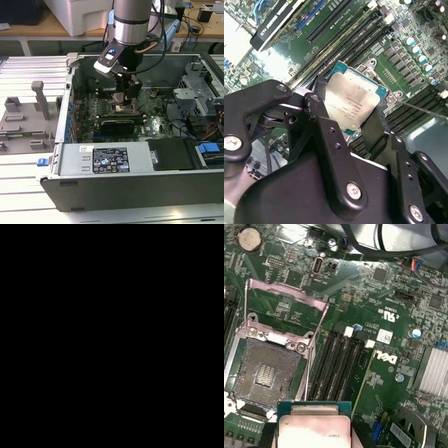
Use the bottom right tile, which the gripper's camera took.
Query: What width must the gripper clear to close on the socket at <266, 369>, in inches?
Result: Best guess: 1.9 inches.
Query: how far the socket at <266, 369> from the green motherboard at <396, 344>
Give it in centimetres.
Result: I get 12.5 centimetres.
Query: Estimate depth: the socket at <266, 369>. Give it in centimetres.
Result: That's 23.3 centimetres.
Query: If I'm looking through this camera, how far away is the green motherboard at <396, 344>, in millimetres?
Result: It's about 240 millimetres away.
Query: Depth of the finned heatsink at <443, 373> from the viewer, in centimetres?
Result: Approximately 22.9 centimetres.
